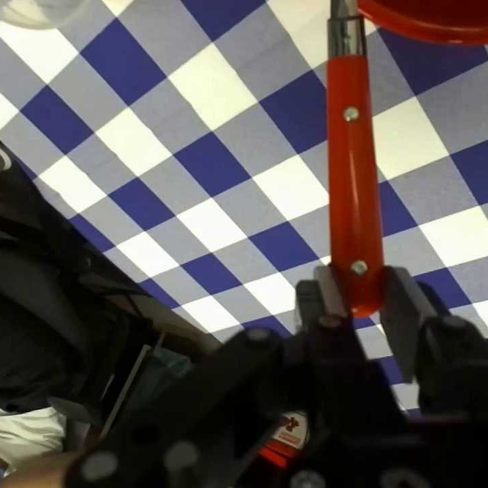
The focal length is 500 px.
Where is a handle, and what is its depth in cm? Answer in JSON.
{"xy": [353, 181], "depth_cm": 16.4}
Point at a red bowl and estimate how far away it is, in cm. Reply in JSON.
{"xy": [438, 21], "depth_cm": 20.1}
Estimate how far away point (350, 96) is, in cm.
16.5
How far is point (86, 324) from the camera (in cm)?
126.6
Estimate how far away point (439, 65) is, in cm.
26.2
